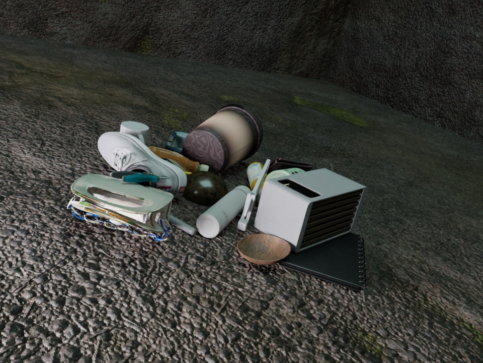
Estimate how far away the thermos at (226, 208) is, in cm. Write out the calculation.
Edge pixels: (200, 234), (248, 187)
Physical span across the line of sight ≈ 15.1 cm
Apparent span = √((248 − 200)² + (234 − 187)²) = 67 px
Focal length ≈ 460 px
Distance from the camera = focal length × physical span / apparent span = 460 × 15.1 / 67 = 103.7 cm
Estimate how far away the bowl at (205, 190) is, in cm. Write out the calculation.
Edge pixels: (184, 191), (228, 191)
Physical span across the line of sight ≈ 10.7 cm
Apparent span = 228 − 184 = 44 px
Distance from the camera = focal length × physical span / apparent span = 460 × 10.7 / 44 = 111.9 cm
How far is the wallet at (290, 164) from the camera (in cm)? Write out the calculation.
Edge pixels: (268, 166), (312, 165)
Physical span across the line of sight ≈ 12.5 cm
Apparent span = √((312 − 268)² + (166 − 165)²) = 44 px
Distance from the camera = focal length × physical span / apparent span = 460 × 12.5 / 44 = 130.7 cm
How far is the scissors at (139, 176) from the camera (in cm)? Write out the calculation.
Edge pixels: (110, 173), (168, 178)
Physical span across the line of sight ≈ 11.9 cm
Apparent span = √((168 − 110)² + (178 − 173)²) = 58 px
Distance from the camera = focal length × physical span / apparent span = 460 × 11.9 / 58 = 94.4 cm
